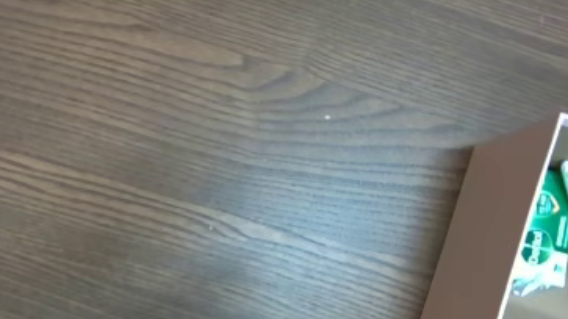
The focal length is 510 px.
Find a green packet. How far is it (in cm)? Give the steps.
Pixel: (543, 258)
Edges: (537, 290), (552, 170)
Apparent size = sqrt((552 - 537)^2 + (290 - 170)^2) = 121 px
Real size: about 9.2 cm
Distance = focal length * real size / apparent size = 510 * 9.2 / 121 = 38.8 cm
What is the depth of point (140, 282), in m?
0.38
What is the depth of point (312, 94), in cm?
40.0
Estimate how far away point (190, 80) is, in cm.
39.1
